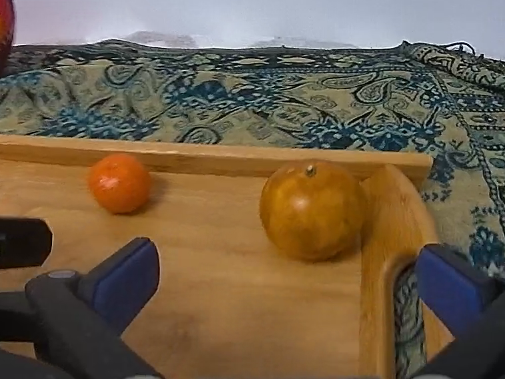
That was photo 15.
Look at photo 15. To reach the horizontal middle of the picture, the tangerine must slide right.
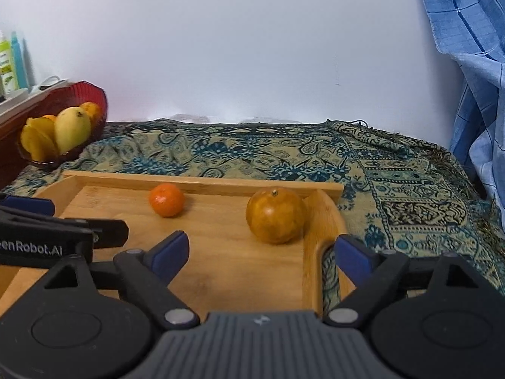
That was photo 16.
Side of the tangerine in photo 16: left.
